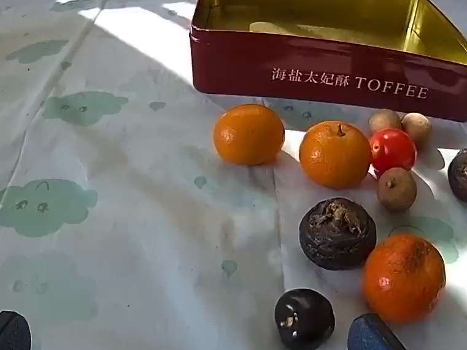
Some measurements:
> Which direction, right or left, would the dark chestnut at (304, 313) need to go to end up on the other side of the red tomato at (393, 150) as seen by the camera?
right
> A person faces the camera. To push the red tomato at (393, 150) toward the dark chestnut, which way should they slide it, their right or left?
right
